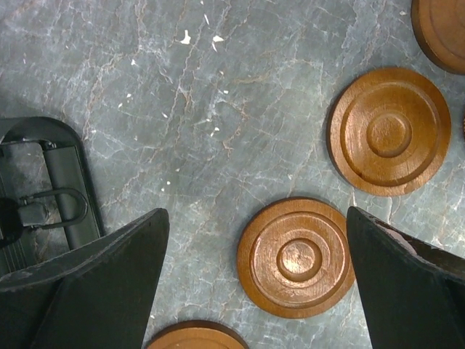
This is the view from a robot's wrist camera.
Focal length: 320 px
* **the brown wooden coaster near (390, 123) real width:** 108 mm
